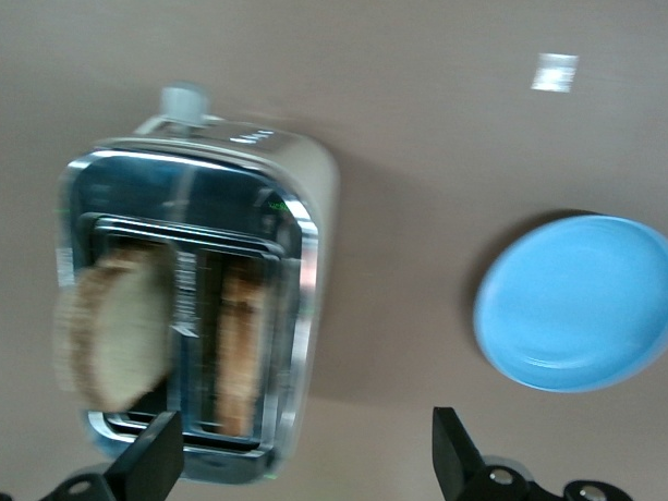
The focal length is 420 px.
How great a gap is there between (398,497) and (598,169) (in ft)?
1.52

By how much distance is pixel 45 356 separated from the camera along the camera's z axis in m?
0.50

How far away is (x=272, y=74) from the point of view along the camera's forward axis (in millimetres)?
375

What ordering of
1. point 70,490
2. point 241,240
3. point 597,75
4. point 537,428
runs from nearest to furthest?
point 70,490 < point 241,240 < point 597,75 < point 537,428

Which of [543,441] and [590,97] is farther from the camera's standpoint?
[543,441]

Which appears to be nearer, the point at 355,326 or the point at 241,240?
the point at 241,240

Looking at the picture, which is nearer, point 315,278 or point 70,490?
point 70,490

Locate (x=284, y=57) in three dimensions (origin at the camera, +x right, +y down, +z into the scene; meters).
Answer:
(-0.043, -0.168, 0.369)

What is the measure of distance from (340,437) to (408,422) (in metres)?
0.09

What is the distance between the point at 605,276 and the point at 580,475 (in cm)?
28.1

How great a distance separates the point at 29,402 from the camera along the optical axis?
527 millimetres

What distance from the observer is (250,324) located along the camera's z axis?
9.85 inches

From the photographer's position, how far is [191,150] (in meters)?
0.23

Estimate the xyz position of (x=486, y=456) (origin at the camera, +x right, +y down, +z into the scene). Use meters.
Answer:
(0.190, 0.258, 0.518)

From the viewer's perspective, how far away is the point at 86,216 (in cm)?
23.8

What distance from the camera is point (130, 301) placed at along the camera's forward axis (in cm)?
24.0

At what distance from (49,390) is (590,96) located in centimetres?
67.1

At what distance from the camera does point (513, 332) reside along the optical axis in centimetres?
44.5

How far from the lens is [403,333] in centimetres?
46.2

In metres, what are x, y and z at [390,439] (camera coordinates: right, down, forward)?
(0.070, 0.234, 0.517)

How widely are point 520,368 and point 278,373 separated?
30.2 centimetres

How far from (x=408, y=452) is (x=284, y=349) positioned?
344 mm

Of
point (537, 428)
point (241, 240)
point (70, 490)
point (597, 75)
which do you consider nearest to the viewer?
point (70, 490)
